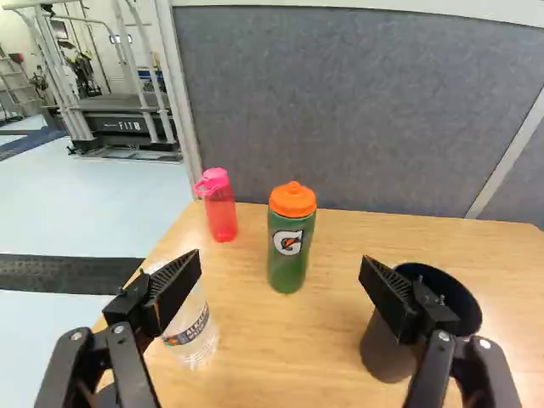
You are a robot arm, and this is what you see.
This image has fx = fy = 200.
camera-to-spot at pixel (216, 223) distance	460 mm
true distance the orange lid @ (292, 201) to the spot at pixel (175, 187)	2058 mm
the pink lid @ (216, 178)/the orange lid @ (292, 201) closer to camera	The orange lid
